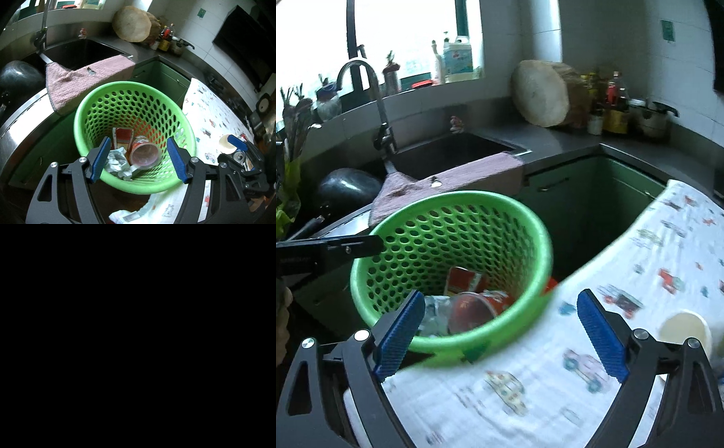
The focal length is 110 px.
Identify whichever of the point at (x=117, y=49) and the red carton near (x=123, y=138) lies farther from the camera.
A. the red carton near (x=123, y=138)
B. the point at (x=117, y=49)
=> B. the point at (x=117, y=49)
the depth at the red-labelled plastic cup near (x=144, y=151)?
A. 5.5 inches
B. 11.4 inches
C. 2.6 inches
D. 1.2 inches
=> B. 11.4 inches
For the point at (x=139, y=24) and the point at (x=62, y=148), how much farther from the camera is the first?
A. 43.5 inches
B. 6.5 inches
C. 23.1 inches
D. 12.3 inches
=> D. 12.3 inches
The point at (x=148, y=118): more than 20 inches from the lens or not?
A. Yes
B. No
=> B. No
